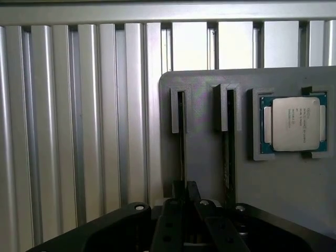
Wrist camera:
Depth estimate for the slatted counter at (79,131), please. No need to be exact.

Maybe 0.18 metres.

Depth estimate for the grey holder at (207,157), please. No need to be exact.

Maybe 0.17 metres.

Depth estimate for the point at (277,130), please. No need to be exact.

Maybe 0.16 metres.

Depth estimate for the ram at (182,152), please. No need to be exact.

Maybe 0.17 metres.

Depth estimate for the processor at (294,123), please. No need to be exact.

Maybe 0.16 metres.

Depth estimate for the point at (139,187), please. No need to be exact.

Maybe 0.18 metres.

